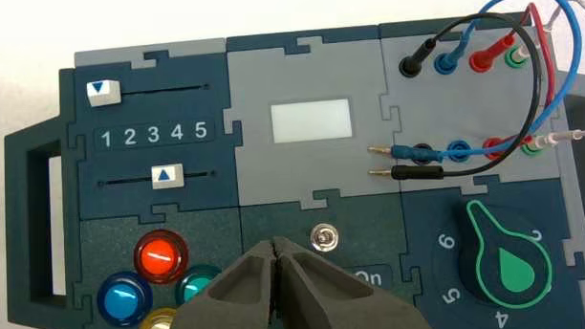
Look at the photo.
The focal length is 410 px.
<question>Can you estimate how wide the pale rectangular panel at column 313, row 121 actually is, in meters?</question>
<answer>roughly 0.025 meters</answer>
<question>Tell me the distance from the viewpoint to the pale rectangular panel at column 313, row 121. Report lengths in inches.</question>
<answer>roughly 10.2 inches</answer>
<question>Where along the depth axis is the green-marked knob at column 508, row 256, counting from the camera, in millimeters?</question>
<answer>roughly 234 millimeters</answer>
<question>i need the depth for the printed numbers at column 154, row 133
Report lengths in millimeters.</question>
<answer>roughly 261 millimeters</answer>
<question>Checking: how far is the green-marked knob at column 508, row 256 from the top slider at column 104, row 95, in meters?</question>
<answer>roughly 0.259 meters</answer>
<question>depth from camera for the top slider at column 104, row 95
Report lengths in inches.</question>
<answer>roughly 9.9 inches</answer>
